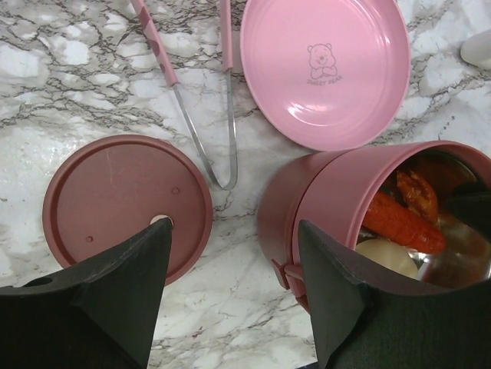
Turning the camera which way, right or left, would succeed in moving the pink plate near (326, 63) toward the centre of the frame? right
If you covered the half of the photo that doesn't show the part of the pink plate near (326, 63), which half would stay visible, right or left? right
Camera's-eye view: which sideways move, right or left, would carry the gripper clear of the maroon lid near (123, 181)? right
